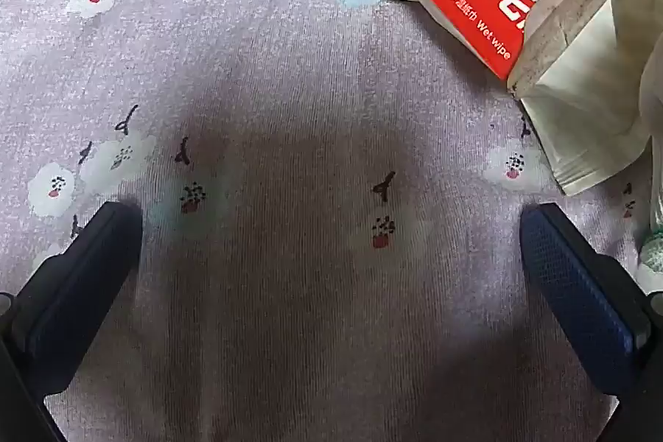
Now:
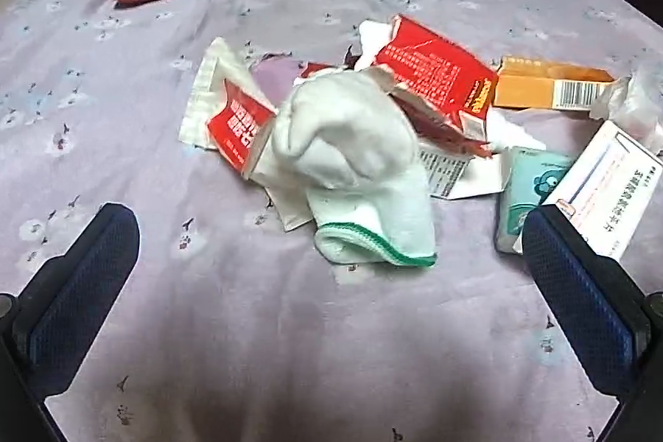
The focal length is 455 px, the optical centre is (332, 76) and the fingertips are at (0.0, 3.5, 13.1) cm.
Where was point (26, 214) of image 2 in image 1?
[39, 151]
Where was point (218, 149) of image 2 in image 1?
[422, 5]
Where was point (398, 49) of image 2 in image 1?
out of view
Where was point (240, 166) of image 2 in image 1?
[498, 60]
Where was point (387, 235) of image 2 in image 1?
out of view
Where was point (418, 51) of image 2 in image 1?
out of view
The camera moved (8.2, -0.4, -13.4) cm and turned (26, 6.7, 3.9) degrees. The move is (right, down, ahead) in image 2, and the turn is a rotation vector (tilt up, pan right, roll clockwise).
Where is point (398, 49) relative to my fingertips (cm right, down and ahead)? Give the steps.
In image 1: out of view, so can't triangulate
Estimated depth ~ 26.3 cm
Right of the camera = (x - centre x) * depth / focal length = (398 - 332) * 26.3 / 455 = 3.8 cm
Down from the camera = (y - centre y) * depth / focal length = (49 - 76) * 26.3 / 455 = -1.6 cm
From the fingertips = (right, down, depth) - fingertips = (3.8, -1.6, 26.3) - (0.0, 3.5, 13.1) = (3.8, -5.1, 13.2) cm
Between the fingers? no
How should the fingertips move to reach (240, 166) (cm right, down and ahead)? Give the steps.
In image 1: (498, 60)
Lens distortion: small
Without the rotation = (498, 60) rotated by (-26, -6.7, -3.9) degrees = (456, 264)
Shift in x = 456 - 240 = 216 px
Pixels from centre = 456 - 332 = 124 px
Depth = (focal length * move right - pixels from centre * move ahead) / shift = (455 * 8.2 - 124 * (-13.4)) / 216 = (3731 - (-1661.6)) / 216 = 5392.6 / 216 = 25.0 cm
Right of the camera ~ -5.2 cm
Down from the camera ~ 5.1 cm
From the fingertips = (right, down, depth) - fingertips = (-5.2, 5.1, 25.0) - (0.0, 3.5, 13.1) = (-5.2, 1.6, 11.9) cm
Between the fingers? no
